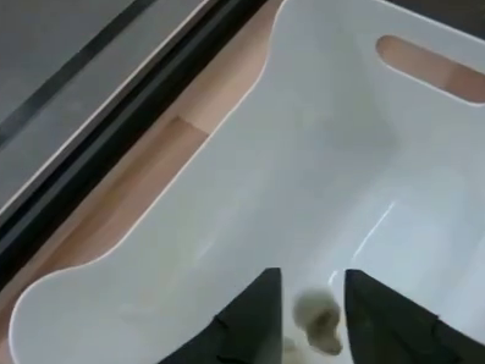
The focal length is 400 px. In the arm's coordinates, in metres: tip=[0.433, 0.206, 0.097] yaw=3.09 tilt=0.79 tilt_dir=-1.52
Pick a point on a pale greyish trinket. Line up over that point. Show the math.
Pale greyish trinket: at (314, 320)
Spot straight below the gripper: (318, 336)
Offset right in the image ≈ -0.002 m
Offset up in the image ≈ 0.007 m
Image right, in the arm's axes = (cos(yaw), sin(yaw)) = (cos(3.09), sin(3.09)) = (-0.999, 0.052)
Image up, in the arm's axes = (-sin(yaw), cos(yaw)) = (-0.052, -0.999)
Move = offset right * image right + offset up * image up = -0.002 * (-0.999, 0.052) + 0.007 * (-0.052, -0.999) = (0.002, -0.007) m
Target = tip + move = (0.433, 0.206) + (0.002, -0.007) = (0.435, 0.199) m
Distance to move = sqrt(0.002^2 + (-0.007)^2) = 0.007 m
Lined up before the move (within 0.02 m)? 0.007 < 0.02, so yes
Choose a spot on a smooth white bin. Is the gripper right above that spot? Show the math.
Smooth white bin: at (189, 214)
Spot straight below the gripper: (318, 336)
Offset right in the image ≈ -0.059 m
Offset up in the image ≈ 0.052 m
Image right, in the arm's axes = (cos(yaw), sin(yaw)) = (cos(3.09), sin(3.09)) = (-0.999, 0.052)
Image up, in the arm's axes = (-sin(yaw), cos(yaw)) = (-0.052, -0.999)
Move = offset right * image right + offset up * image up = -0.059 * (-0.999, 0.052) + 0.052 * (-0.052, -0.999) = (0.056, -0.055) m
Target = tip + move = (0.433, 0.206) + (0.056, -0.055) = (0.489, 0.151) m
Distance to move = sqrt(0.056^2 + (-0.055)^2) = 0.078 m
Lined up (within 0.02 m)? 0.078 >= 0.02, so no
